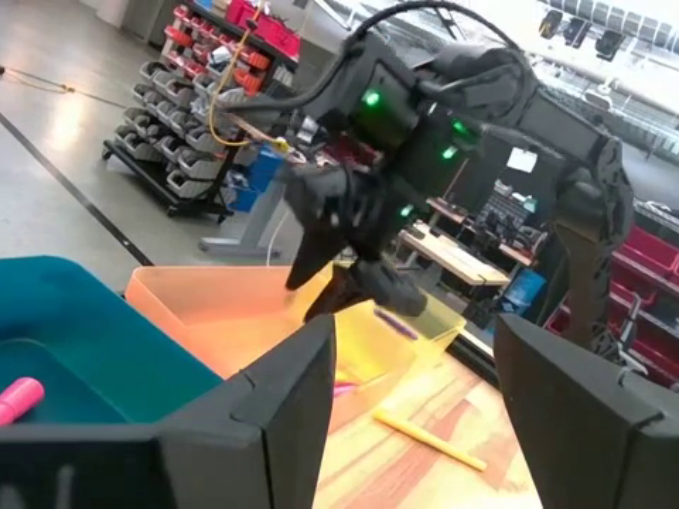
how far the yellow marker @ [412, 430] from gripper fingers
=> 41.2 centimeters
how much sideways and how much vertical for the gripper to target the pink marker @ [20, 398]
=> 21.9 centimeters left; 11.1 centimeters down
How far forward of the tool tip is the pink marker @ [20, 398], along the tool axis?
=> 12.3 centimeters
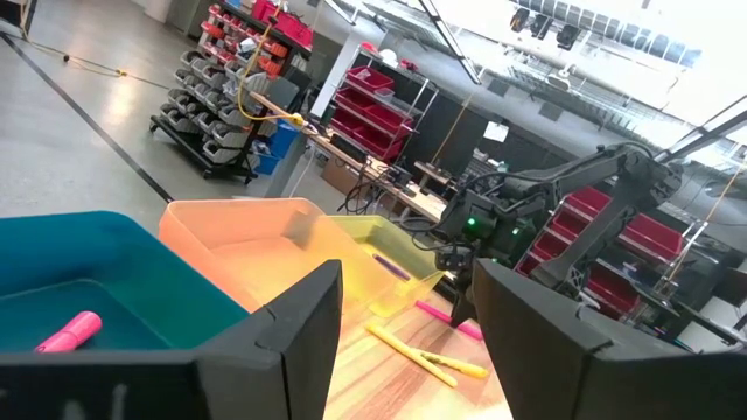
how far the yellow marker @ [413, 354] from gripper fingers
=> 42.0 centimeters
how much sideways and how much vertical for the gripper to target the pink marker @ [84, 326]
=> 21.8 centimeters left; 11.1 centimeters down
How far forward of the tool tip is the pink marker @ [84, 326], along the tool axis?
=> 12.5 centimeters
